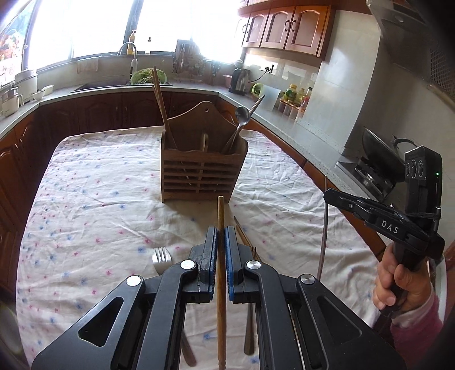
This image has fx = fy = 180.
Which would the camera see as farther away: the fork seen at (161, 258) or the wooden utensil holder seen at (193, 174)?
The wooden utensil holder.
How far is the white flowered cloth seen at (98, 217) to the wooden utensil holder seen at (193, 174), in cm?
19.5 centimetres.
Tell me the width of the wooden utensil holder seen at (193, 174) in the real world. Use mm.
146 millimetres.
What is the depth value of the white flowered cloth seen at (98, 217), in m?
0.261 metres.
